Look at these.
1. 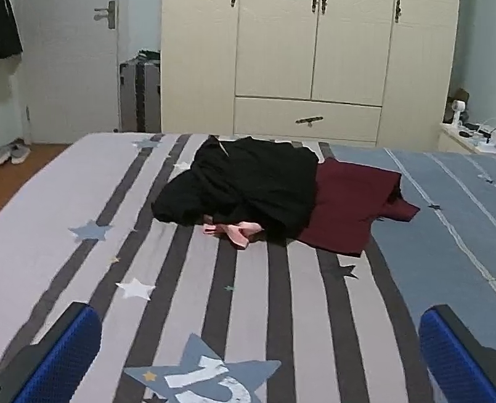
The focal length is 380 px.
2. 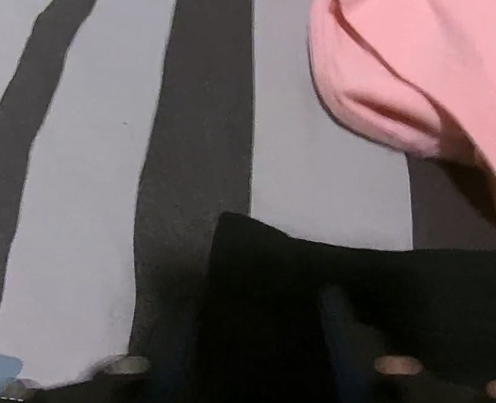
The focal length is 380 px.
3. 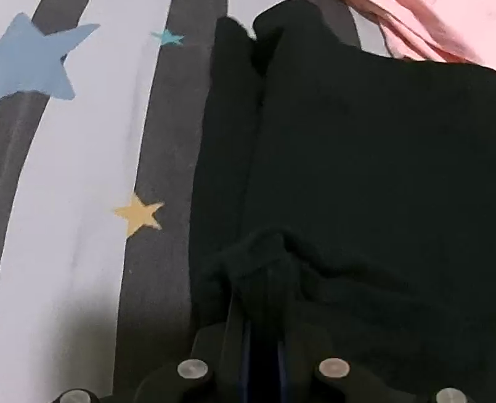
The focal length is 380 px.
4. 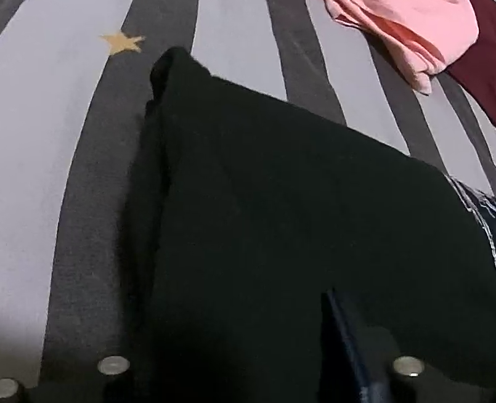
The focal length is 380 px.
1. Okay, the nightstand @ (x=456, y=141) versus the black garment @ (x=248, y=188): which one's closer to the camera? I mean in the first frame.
The black garment, by the look of it.
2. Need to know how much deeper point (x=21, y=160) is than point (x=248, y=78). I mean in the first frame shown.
Around 0.42 m, I think.
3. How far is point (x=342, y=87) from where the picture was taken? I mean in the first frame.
Roughly 1.85 m from the viewpoint.
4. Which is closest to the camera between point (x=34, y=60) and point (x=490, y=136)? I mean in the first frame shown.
Looks like point (x=490, y=136).
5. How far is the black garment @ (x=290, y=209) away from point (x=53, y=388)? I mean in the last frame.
roughly 0.11 m
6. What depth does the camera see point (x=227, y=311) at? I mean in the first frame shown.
I'd estimate 0.59 m.
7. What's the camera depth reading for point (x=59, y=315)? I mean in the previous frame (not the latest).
About 0.14 m from the camera.
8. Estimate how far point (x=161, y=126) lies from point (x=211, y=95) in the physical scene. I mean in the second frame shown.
Looks like 0.02 m.
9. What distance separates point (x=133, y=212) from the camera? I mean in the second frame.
Its depth is about 0.12 m.
